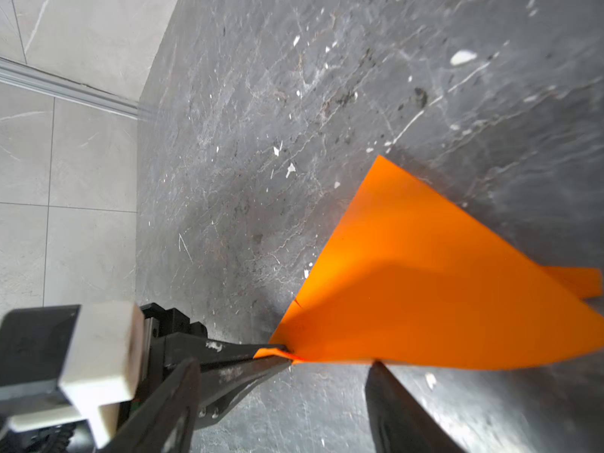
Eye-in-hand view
Q1. I need to know: is the point at 57,263 over 20 cm from the camera? Answer in JSON.
A1. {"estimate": true}

Q2. Where along the depth axis is the point at 490,251, counting from the camera (centimetres)? Answer in JSON.
A2. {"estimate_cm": 10.3}

Q3. Could you check if the point at 468,389 is closer to the camera than 20 cm? Answer in JSON.
A3. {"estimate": true}

Q4. Order the point at 217,285 and the point at 416,254 by distance to the camera: which is closest? Answer in JSON.
A4. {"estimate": "point at 416,254"}

Q5. Determine whether the point at 37,289 or the point at 289,395 is closer to the camera. Answer in JSON.
A5. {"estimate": "point at 289,395"}

Q6. Give me the direct distance from the point at 289,395 to the point at 37,289. I need it in centimetres. Answer in JSON.
A6. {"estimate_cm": 69.6}

